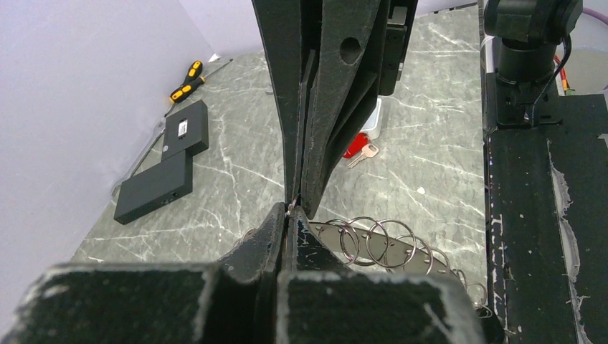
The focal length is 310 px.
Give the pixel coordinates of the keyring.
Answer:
[401,247]

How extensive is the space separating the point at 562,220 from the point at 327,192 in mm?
274

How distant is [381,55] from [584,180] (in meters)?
0.333

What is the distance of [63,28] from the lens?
0.595 m

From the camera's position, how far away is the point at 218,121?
69.0 cm

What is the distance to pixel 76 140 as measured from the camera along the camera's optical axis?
618 millimetres

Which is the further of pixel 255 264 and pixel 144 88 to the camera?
pixel 144 88

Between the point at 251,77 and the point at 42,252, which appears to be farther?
the point at 251,77

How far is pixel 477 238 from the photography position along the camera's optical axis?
343 mm

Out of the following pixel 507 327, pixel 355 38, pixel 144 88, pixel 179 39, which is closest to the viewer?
pixel 355 38

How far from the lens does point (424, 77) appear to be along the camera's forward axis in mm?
525

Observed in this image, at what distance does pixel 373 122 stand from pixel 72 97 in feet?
1.931

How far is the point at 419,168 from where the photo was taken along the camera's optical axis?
423 millimetres

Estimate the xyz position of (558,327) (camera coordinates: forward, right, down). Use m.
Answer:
(0.271, 0.226, 0.136)

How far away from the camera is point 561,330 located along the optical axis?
10.58 inches

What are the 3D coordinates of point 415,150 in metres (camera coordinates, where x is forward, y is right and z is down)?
(0.443, 0.161, -0.033)

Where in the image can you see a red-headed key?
(355, 150)

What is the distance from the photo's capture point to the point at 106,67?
668mm

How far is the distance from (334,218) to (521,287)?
219 mm
